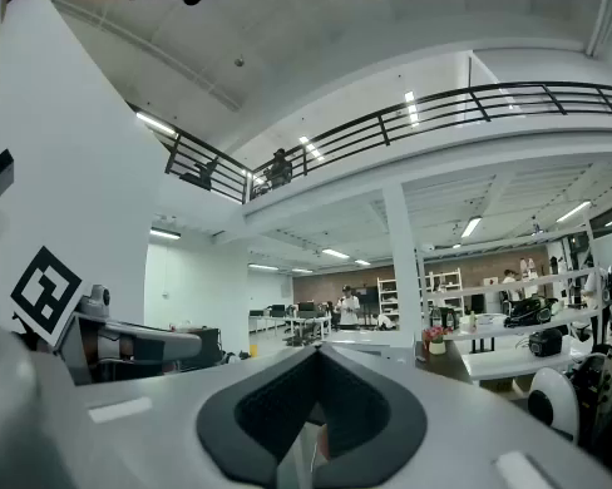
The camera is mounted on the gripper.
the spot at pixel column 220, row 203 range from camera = 286.9 centimeters.
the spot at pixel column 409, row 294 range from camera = 152.2 centimeters.
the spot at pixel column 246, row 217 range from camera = 316.4 centimeters.
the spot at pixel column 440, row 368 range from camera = 76.6 centimeters.
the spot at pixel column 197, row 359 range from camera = 260.1 centimeters.
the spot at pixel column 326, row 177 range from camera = 221.5 centimeters.
